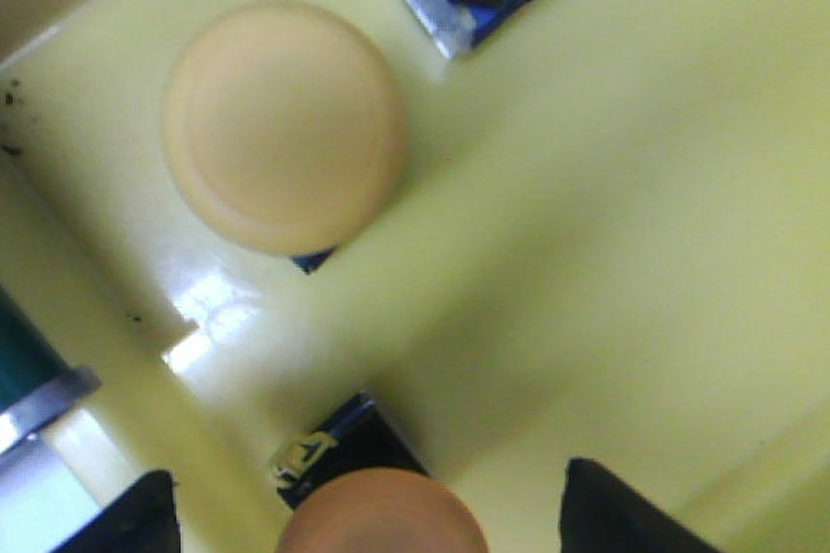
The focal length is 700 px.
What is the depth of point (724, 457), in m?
0.205
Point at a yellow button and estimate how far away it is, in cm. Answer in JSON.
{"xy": [287, 118], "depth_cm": 11.5}
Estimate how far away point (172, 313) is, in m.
0.190
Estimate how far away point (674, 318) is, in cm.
20.1
